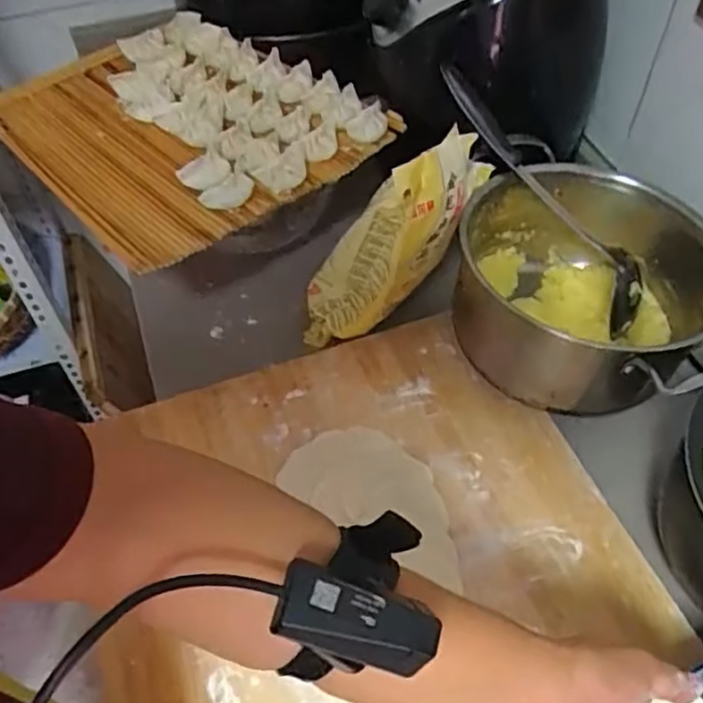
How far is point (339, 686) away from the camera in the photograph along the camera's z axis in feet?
1.107

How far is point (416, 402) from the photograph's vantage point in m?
0.680

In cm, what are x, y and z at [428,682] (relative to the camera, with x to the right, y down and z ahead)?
(3.8, 16.4, 33.0)

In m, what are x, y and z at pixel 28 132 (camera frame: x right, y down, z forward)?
(-0.368, -0.248, 0.790)

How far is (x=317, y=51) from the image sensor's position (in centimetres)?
83.9

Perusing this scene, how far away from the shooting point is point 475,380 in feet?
2.371

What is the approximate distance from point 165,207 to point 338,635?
1.636ft

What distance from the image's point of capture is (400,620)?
291mm

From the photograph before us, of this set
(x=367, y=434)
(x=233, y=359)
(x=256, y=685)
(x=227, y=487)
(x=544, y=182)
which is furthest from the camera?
(x=233, y=359)

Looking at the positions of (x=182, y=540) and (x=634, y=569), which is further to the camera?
(x=634, y=569)

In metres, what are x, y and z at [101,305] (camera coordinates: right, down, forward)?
(-0.474, -0.086, 1.300)

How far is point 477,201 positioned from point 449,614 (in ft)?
1.492

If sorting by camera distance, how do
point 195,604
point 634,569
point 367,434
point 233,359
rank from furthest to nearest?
1. point 233,359
2. point 367,434
3. point 634,569
4. point 195,604

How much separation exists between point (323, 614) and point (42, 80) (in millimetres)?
768

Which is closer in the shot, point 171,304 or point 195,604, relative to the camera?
point 195,604

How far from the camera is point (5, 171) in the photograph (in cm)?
123.9

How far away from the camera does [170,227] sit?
653 mm

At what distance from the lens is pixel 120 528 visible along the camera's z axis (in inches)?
11.79

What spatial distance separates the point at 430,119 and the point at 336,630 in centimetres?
58.9

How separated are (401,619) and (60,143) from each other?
673 mm

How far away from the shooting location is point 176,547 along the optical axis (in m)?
0.306

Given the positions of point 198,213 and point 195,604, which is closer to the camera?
point 195,604

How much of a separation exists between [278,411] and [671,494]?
368mm
